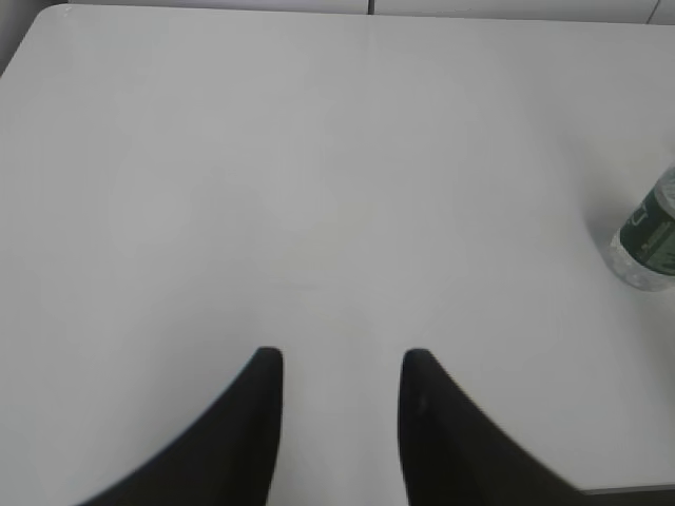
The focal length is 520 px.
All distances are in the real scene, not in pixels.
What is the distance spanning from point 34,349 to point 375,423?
233 mm

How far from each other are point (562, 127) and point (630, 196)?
0.347ft

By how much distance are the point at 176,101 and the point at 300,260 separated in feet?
0.778

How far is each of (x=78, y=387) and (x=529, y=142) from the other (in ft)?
1.490

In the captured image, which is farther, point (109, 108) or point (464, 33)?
point (464, 33)

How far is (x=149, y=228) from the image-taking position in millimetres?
425

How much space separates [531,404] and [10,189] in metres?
0.442

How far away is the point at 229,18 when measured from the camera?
25.40 inches

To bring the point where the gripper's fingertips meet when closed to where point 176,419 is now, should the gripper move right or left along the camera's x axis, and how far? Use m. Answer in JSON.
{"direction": "left", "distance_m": 0.103}

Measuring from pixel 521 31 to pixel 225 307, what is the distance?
53.9 centimetres

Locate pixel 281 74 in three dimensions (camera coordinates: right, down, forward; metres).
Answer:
(-0.062, -0.179, 0.577)

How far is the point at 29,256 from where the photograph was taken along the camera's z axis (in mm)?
398

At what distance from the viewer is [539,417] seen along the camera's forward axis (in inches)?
13.64

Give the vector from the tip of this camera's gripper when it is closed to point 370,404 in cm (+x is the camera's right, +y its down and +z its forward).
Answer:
(2.0, 8.0, 22.3)

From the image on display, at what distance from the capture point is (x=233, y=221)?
1.428 feet

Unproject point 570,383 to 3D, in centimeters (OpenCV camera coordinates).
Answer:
(16.2, 10.3, 36.4)

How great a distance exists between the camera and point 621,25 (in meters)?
0.704

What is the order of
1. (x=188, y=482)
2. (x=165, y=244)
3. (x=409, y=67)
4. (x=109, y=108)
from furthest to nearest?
(x=409, y=67) > (x=109, y=108) > (x=165, y=244) > (x=188, y=482)

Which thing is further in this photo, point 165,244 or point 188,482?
point 165,244

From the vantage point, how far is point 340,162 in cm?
49.2

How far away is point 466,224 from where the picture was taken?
17.85 inches

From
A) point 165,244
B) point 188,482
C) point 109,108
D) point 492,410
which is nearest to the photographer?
point 188,482

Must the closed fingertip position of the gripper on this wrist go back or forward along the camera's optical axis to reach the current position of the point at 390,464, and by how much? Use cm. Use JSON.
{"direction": "forward", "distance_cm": 20.0}

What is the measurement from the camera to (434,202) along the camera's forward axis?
467 millimetres

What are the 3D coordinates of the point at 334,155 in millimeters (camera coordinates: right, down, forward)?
(-2, -77, 498)

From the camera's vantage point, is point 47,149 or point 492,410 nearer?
point 492,410

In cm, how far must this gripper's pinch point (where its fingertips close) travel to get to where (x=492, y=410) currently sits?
26.2
